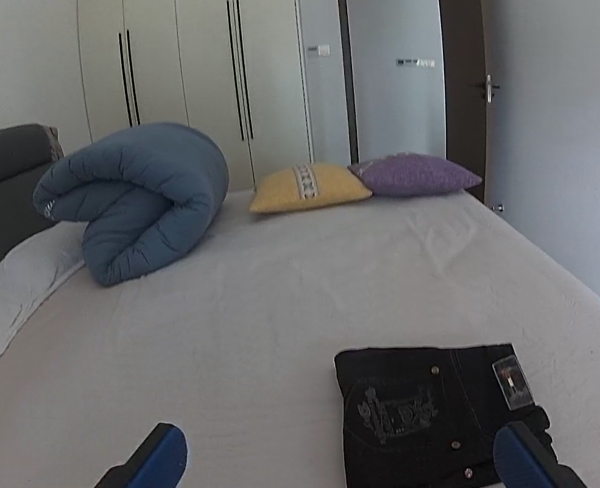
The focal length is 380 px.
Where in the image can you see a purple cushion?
(412, 173)

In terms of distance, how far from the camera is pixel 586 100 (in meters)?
1.34

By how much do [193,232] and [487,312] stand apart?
785 millimetres

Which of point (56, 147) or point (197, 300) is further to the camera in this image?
point (56, 147)

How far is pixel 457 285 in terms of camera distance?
2.345ft

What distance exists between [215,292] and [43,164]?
1.58 m

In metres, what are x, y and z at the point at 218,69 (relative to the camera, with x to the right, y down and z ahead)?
(-0.558, -1.178, 2.271)

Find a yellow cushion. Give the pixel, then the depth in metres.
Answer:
[309,185], 1.261 metres

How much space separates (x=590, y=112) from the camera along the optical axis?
1.34m

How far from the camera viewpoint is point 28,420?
1.666 feet

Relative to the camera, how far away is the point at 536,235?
6.413 ft

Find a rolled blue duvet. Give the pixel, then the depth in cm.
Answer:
(137,203), 101.3 cm

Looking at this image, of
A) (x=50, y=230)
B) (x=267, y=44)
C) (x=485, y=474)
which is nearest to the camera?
(x=485, y=474)

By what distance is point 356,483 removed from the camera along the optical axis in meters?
0.34

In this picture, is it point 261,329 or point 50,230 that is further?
point 50,230

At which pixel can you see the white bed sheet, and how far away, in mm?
(248, 332), 681 mm

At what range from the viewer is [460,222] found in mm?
1009

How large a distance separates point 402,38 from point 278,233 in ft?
8.92

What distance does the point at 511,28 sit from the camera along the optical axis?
5.909 ft

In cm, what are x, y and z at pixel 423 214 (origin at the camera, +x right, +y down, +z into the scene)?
(37.4, -9.8, 110.2)

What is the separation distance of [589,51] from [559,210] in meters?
0.92
